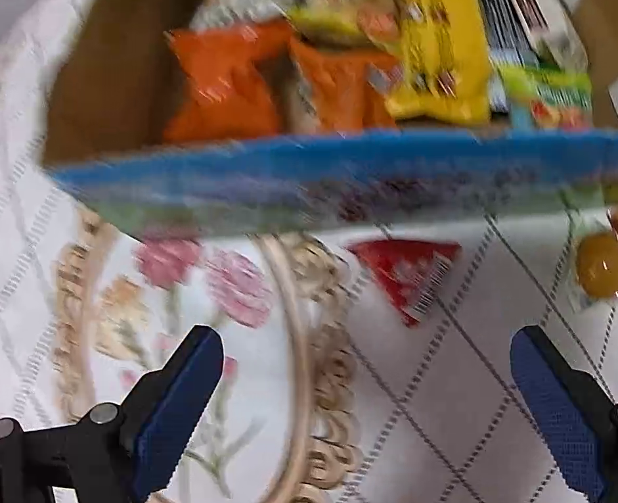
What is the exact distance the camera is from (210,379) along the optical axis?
4.20 inches

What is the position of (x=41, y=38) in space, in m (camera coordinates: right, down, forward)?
(-0.293, -0.208, 0.312)

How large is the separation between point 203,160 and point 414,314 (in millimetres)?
145

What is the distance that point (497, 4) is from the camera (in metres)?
0.217

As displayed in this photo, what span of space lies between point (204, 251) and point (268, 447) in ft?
0.396

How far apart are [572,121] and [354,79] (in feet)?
0.439

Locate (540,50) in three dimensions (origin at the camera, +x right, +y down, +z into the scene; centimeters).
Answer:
(14.7, -12.8, 20.5)

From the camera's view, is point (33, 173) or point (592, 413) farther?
point (33, 173)

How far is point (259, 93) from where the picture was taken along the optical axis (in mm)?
218

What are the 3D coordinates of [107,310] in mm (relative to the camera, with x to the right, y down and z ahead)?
(-132, 40, 238)

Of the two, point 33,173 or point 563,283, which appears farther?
point 33,173

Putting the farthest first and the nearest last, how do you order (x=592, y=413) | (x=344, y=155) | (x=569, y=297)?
(x=569, y=297), (x=344, y=155), (x=592, y=413)

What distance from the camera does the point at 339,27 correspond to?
233 millimetres

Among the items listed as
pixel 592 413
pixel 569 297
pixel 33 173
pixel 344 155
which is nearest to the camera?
pixel 592 413

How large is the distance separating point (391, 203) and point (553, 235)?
11.9 cm

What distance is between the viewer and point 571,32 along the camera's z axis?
195mm

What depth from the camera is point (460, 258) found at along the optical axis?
0.732 ft

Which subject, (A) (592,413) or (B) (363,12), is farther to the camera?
(B) (363,12)

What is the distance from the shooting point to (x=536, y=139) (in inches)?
4.77

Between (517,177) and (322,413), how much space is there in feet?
0.524

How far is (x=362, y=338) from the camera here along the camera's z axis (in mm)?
220

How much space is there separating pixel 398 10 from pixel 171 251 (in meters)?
0.215

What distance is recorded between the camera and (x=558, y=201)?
198 millimetres
